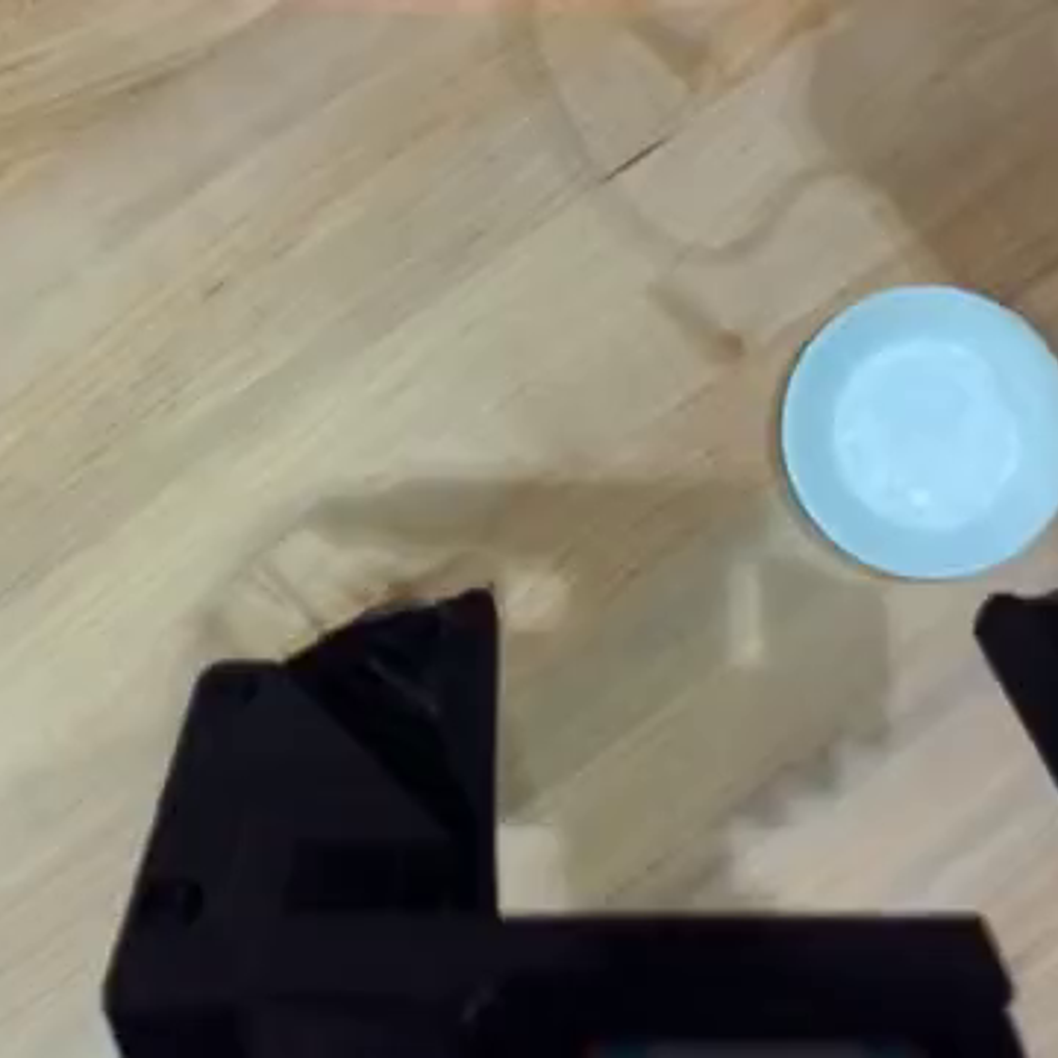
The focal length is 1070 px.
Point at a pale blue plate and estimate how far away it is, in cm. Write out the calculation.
Location: (927, 415)
Edges: (930, 289), (930, 577)
Span in the image = 577 − 289 = 288 px
Actual span ≈ 11.3 cm
Depth = focal length × actual span ÷ span in the image = 1070 × 11.3 ÷ 288 = 42.0 cm
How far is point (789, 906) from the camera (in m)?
0.41
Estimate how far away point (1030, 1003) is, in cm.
41.0
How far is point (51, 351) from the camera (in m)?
0.43
